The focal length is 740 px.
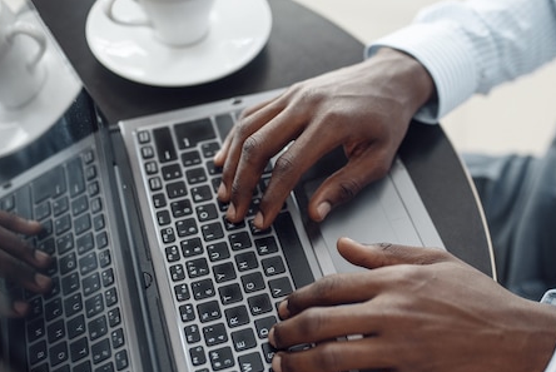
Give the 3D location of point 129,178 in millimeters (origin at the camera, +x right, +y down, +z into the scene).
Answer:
(-156, -8, 785)

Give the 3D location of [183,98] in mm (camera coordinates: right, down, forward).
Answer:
(-109, -101, 866)

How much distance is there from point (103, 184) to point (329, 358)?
0.95 feet

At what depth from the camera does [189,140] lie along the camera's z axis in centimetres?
81

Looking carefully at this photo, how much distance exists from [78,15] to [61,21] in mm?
22

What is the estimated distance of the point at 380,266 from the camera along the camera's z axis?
2.21 ft

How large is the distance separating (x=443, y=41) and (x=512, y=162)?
24 centimetres

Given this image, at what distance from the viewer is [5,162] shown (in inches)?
24.6

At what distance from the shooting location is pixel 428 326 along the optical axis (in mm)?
623

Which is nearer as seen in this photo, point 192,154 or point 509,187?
point 192,154

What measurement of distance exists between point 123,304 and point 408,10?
53.9 inches

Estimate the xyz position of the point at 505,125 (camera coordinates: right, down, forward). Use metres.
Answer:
(0.51, -0.13, 1.65)

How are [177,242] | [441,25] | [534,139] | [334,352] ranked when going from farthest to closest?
[534,139]
[441,25]
[177,242]
[334,352]

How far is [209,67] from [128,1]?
0.15m

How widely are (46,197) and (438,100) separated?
17.1 inches

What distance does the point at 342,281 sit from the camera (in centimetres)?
64

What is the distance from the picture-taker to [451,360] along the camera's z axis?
0.62 m

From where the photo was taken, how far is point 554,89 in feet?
5.53

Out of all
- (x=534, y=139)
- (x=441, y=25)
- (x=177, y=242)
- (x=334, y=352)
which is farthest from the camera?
(x=534, y=139)

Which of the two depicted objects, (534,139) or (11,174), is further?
(534,139)

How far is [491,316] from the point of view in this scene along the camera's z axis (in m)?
0.64

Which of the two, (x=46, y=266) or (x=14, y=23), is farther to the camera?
(x=14, y=23)

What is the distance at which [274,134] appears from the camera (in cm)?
75
